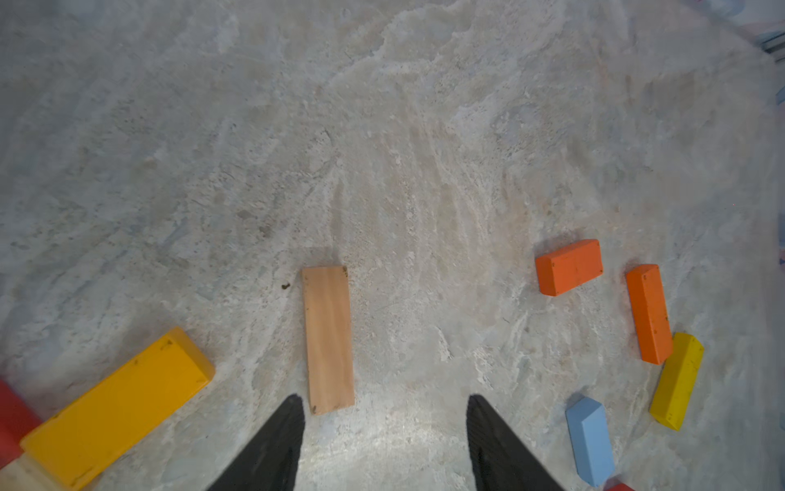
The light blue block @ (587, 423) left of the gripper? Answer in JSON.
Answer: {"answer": false}
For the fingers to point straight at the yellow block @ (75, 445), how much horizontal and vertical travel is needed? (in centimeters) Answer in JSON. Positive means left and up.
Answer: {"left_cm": 13.0, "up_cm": -3.1}
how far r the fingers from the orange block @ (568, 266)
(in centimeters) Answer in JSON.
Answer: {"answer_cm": 19.8}
